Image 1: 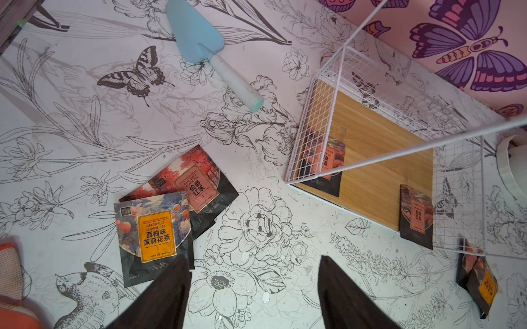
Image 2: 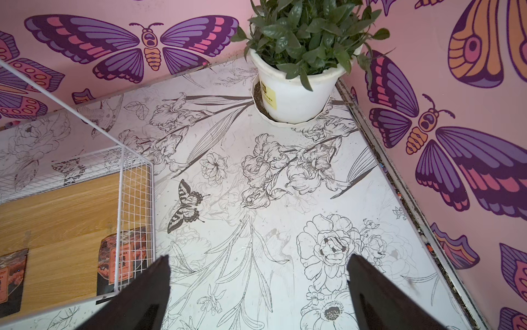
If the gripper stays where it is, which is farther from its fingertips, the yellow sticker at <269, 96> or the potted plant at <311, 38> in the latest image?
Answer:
yellow sticker
